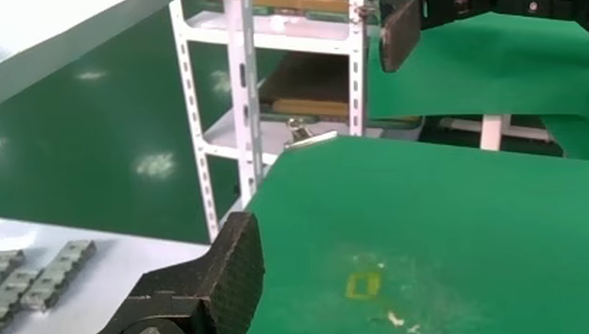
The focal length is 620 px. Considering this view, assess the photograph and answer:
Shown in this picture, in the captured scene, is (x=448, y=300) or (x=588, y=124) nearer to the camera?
(x=448, y=300)

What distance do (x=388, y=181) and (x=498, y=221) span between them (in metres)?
0.136

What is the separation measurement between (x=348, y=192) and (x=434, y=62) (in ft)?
2.133

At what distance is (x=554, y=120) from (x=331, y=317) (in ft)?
3.029

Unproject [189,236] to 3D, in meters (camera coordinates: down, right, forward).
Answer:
(0.203, -0.295, 1.869)

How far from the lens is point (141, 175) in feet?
7.042

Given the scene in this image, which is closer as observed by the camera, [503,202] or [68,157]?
[503,202]

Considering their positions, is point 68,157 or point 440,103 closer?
point 440,103

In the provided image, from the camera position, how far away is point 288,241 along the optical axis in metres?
0.611

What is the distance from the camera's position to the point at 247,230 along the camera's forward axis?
148 millimetres

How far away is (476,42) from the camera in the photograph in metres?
1.185

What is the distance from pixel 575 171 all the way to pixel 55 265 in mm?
611

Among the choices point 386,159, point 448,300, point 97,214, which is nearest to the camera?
point 448,300

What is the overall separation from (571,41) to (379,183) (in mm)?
674

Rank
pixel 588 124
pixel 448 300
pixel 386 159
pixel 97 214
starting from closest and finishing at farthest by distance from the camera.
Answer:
pixel 448 300 < pixel 386 159 < pixel 588 124 < pixel 97 214

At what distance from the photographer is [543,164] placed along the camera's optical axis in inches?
27.83

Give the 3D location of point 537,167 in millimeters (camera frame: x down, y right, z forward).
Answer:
(-1, 292, 703)

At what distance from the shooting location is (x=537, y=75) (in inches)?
46.54

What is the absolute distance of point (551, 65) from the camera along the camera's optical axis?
3.812 ft

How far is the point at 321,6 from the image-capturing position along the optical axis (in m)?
1.382

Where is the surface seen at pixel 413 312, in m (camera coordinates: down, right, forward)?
(0.126, 0.104, 0.521)

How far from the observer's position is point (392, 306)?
528 mm

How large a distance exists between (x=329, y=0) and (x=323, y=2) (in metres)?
0.013
